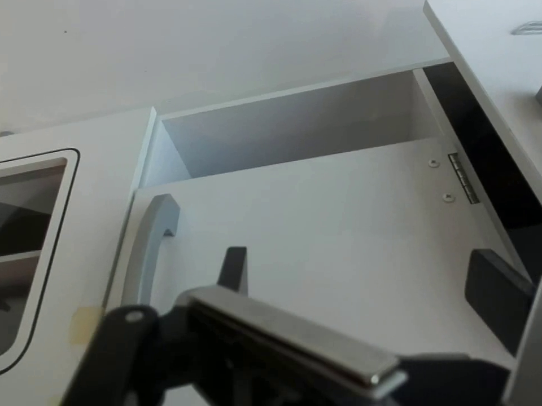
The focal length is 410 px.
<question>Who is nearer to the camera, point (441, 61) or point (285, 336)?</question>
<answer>point (285, 336)</answer>
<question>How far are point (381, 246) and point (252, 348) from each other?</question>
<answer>~16.7 cm</answer>
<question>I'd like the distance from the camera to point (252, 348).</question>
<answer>~9.0 cm</answer>
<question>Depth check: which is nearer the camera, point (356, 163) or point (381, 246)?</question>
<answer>point (381, 246)</answer>
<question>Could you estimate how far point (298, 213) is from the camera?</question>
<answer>~27.2 cm</answer>
